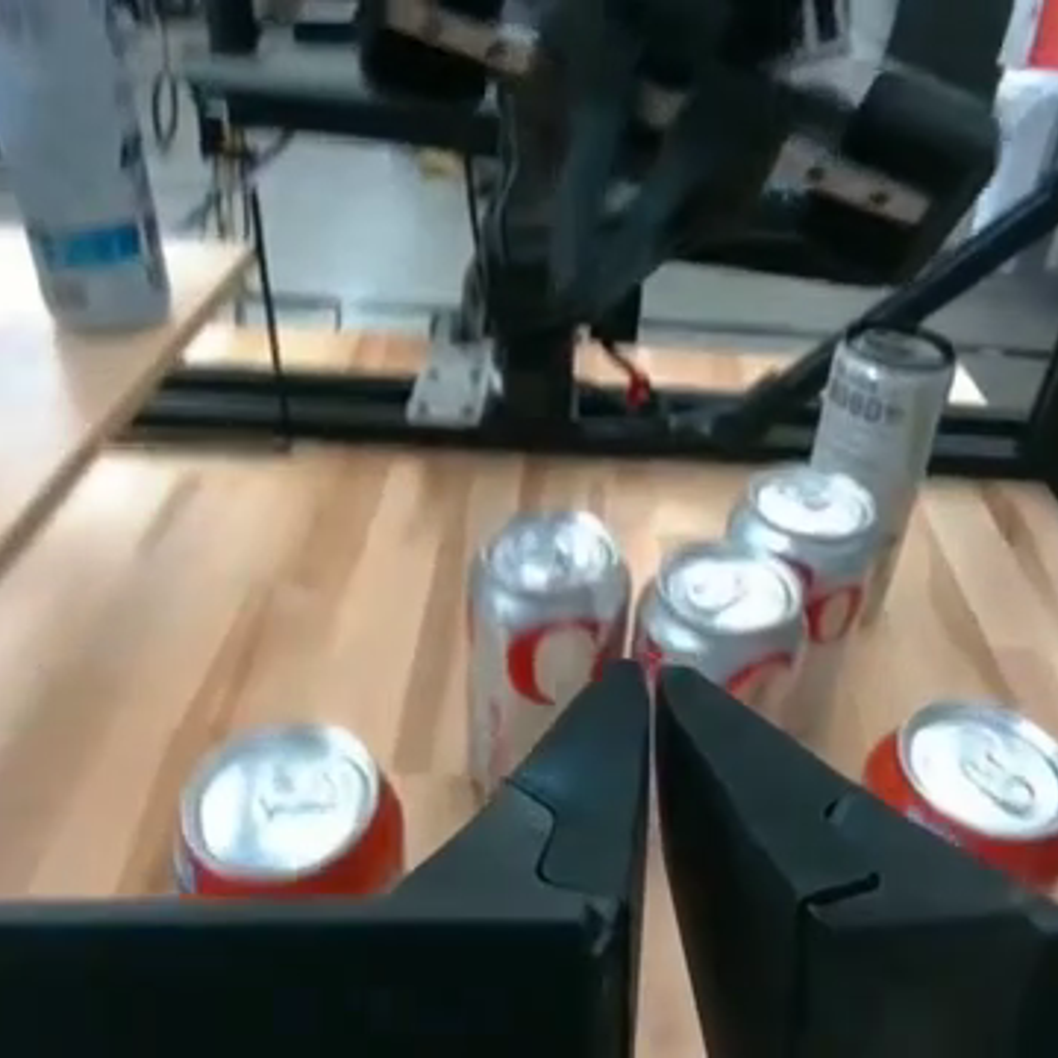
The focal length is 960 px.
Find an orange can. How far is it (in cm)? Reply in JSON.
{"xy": [292, 833], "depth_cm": 25.7}
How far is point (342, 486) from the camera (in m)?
0.61
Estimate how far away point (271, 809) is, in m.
0.26
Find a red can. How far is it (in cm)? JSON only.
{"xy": [971, 768], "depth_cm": 29.0}
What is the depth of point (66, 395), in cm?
39.6
